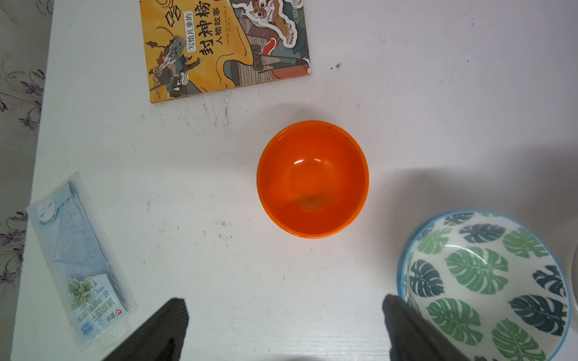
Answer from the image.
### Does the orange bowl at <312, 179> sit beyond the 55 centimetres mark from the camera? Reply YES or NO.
NO.

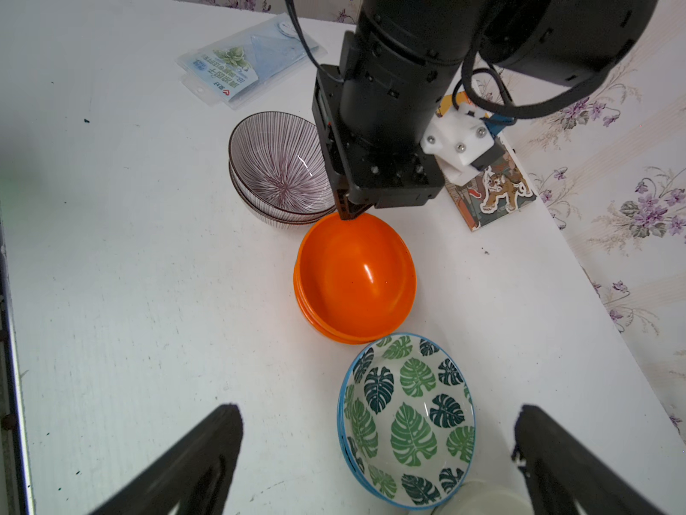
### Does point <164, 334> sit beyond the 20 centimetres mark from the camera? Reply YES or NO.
YES.

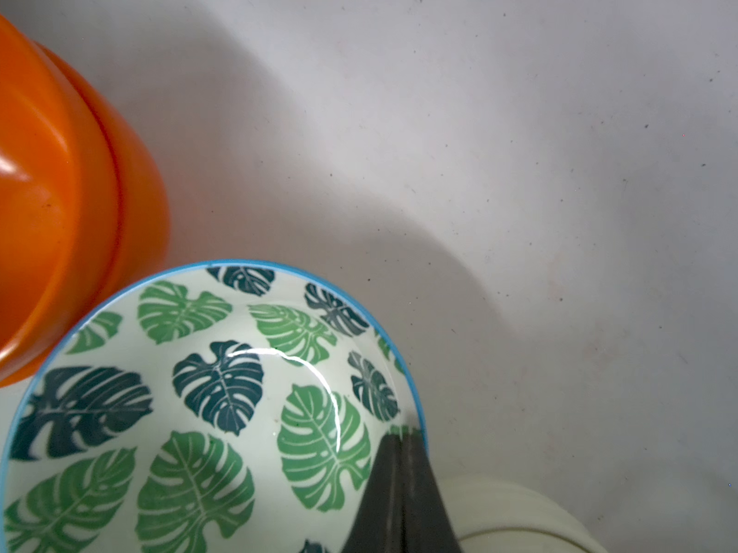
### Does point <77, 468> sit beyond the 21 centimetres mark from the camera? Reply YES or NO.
NO.

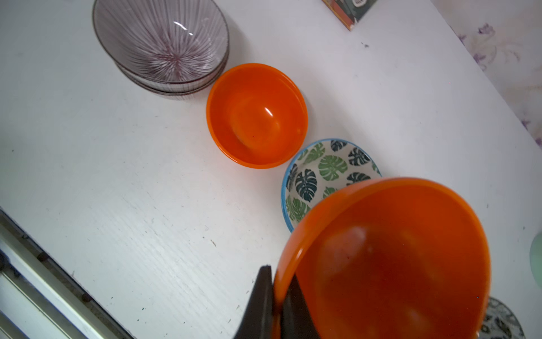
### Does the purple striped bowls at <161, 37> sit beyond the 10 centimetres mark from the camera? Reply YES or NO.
YES.

